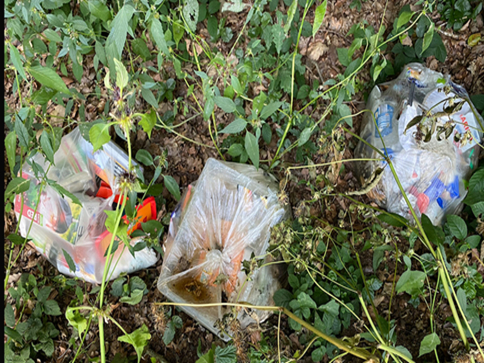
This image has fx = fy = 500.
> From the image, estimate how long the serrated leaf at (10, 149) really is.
9.0 cm.
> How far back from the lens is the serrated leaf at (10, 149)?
105.5 cm.
